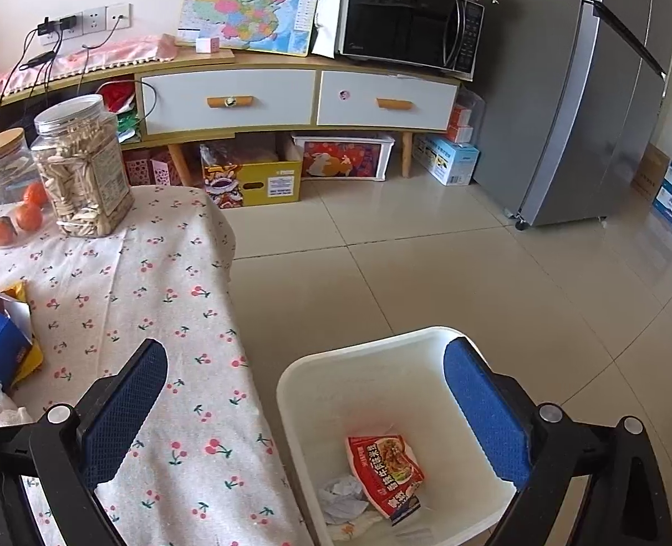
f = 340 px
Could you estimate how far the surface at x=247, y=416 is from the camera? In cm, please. About 22.9 centimeters
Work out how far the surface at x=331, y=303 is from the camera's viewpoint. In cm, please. About 74.2 centimeters
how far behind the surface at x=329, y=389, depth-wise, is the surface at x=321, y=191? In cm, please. About 69.5 centimeters
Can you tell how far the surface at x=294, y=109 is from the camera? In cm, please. About 87.6 centimeters
